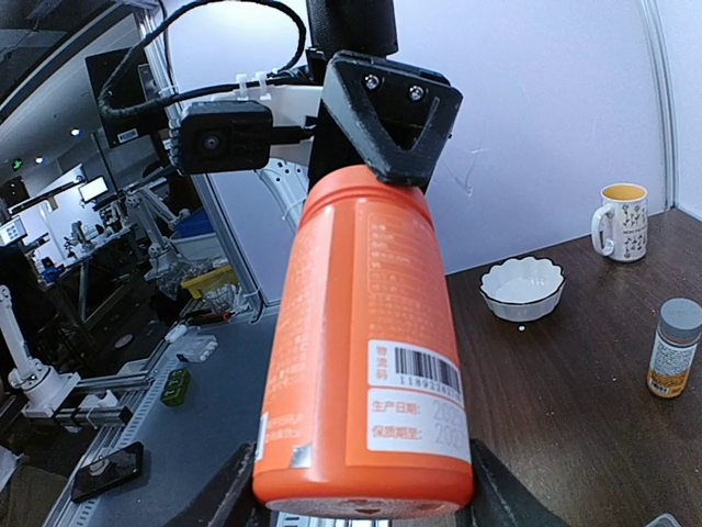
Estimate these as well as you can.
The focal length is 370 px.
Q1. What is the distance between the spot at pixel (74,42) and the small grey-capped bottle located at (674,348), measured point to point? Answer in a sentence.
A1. Between the spot at pixel (74,42) and the small grey-capped bottle located at (674,348), the distance is 4683 millimeters.

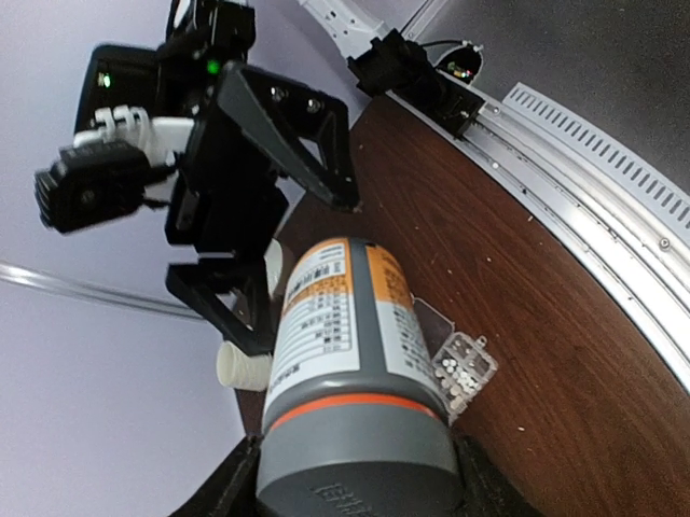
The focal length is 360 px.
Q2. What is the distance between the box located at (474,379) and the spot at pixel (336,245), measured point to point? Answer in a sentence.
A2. Between the box located at (474,379) and the spot at pixel (336,245), the distance is 304 millimeters.

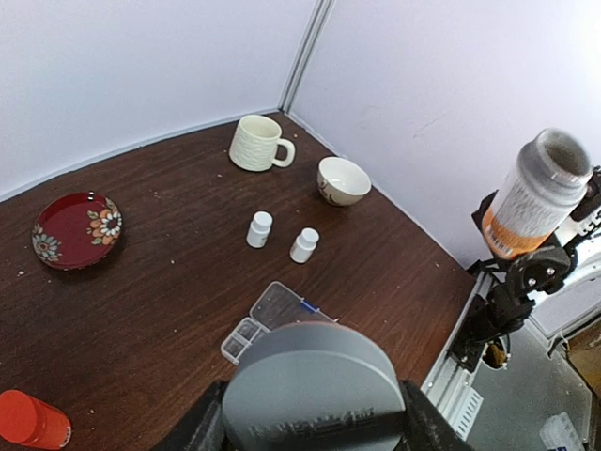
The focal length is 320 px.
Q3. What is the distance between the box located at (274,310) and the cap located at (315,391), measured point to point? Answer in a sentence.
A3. Between the box located at (274,310) and the cap located at (315,391), the distance is 384 millimeters.

